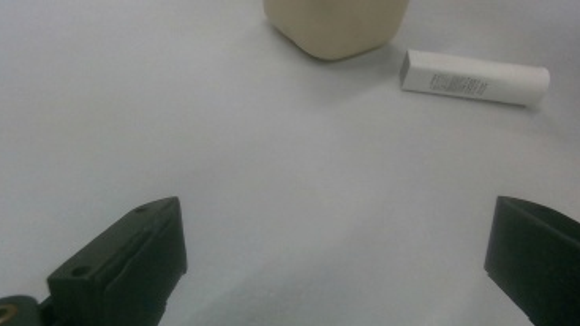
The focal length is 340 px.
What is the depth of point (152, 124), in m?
0.183
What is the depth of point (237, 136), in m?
0.184
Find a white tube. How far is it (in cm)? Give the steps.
Pixel: (440, 75)
Opposite edges: (402, 69), (546, 88)
Size in pixels = √((546 − 402)² + (88 − 69)²) = 145 px
Actual size ≈ 9.1 cm
Depth = focal length × actual size / size in pixels = 340 × 9.1 / 145 = 21.3 cm
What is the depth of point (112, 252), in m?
0.063
